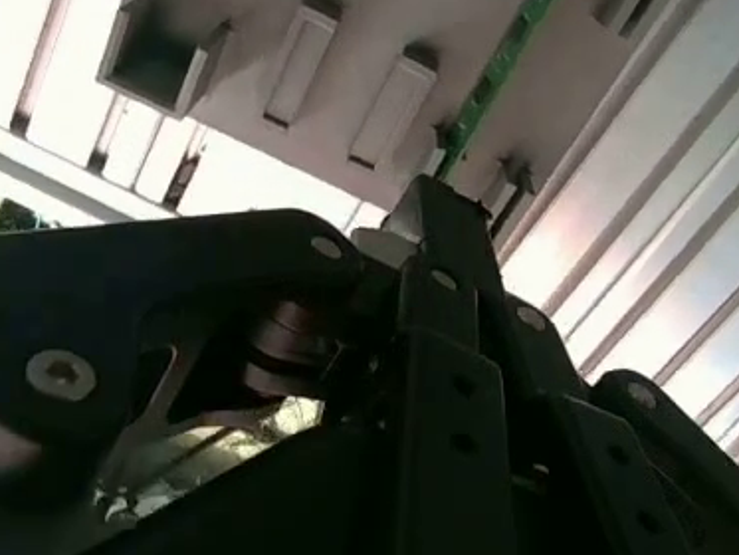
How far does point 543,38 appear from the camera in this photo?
1.098 ft

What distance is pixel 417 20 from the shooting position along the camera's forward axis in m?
0.334

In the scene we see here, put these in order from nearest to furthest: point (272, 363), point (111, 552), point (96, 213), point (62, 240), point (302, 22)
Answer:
point (111, 552) < point (62, 240) < point (272, 363) < point (302, 22) < point (96, 213)

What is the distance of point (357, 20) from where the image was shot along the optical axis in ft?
1.101

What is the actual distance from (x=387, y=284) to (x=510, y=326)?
0.021 metres

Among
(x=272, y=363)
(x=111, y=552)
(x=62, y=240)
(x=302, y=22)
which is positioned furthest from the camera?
(x=302, y=22)

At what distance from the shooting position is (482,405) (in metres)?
0.095

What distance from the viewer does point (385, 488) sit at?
0.259 ft

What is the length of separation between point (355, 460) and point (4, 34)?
342 millimetres

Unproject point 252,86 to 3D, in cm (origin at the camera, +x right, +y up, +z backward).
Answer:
(-5.2, 8.6, -35.3)

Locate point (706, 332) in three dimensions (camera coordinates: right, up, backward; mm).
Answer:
(181, -29, -417)

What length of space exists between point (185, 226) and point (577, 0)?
27.0cm

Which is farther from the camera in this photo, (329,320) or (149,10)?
(149,10)

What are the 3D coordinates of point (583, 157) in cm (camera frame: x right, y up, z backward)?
(10.2, 5.7, -37.0)

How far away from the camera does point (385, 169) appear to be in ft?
1.180

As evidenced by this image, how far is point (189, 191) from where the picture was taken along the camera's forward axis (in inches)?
15.48

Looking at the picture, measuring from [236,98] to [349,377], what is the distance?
264mm

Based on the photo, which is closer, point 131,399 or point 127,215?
point 131,399

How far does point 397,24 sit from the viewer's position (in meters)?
0.336

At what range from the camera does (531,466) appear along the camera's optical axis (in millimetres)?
104

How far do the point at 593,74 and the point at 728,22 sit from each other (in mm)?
61

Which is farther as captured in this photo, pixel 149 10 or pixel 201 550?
pixel 149 10

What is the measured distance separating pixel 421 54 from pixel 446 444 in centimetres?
28.2
